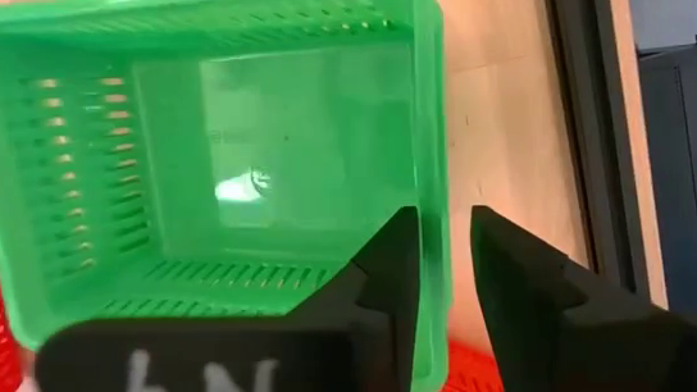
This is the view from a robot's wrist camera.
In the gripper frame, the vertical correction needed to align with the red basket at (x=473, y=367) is 12.3 centimeters down.
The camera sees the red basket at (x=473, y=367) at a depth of 21.8 centimeters.
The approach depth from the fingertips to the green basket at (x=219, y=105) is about 8.8 centimeters.
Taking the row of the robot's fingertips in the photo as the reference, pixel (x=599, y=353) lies below it.
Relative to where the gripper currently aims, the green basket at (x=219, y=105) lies 9.4 centimeters left and 1.3 centimeters up.
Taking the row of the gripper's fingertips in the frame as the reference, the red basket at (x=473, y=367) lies below it.
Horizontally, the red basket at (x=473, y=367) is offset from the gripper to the right.
